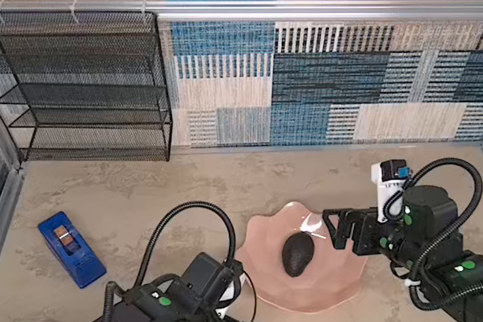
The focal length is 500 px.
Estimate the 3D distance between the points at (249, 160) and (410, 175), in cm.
54.3
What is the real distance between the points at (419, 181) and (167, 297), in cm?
39.3
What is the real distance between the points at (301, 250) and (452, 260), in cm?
37.5
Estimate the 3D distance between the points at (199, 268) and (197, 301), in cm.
4.5
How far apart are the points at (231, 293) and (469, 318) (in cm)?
30.0
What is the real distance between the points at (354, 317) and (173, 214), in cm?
43.6
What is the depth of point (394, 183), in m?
0.741
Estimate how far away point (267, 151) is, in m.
1.273
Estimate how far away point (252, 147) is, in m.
1.272
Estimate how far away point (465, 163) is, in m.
0.683
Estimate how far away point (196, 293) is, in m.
0.657
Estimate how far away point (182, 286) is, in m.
0.668
